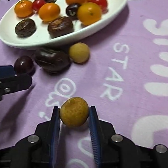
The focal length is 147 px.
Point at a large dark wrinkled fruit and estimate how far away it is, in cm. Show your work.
Pixel: (53, 60)
Endpoints: (34, 58), (70, 65)
Apparent size = √((70 - 34)² + (65 - 58)²) = 37 px
Physical size ≈ 4.4 cm
Distance = focal length · physical size / apparent size = 147 · 4.4 / 37 = 17.5 cm
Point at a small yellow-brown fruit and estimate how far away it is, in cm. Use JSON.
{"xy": [74, 112], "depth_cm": 10.8}
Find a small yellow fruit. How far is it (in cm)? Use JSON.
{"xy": [79, 52], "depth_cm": 17.1}
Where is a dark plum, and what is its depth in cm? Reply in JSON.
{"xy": [23, 64], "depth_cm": 17.9}
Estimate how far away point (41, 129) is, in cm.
8.9
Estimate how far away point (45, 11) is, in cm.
23.2
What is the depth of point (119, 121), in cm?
12.6
